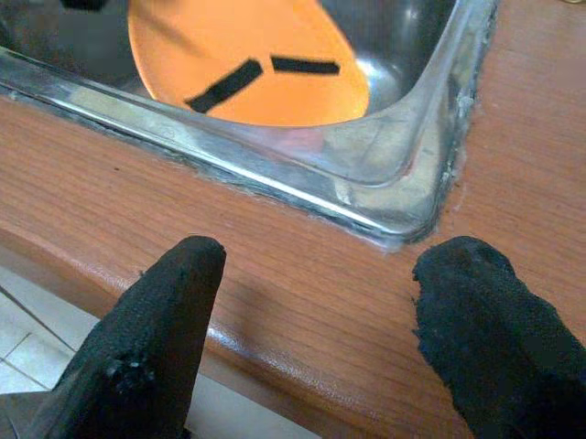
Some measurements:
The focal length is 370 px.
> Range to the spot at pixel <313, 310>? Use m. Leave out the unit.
0.119
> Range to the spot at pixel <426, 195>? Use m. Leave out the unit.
0.145
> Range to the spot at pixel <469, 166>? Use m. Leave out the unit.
0.161
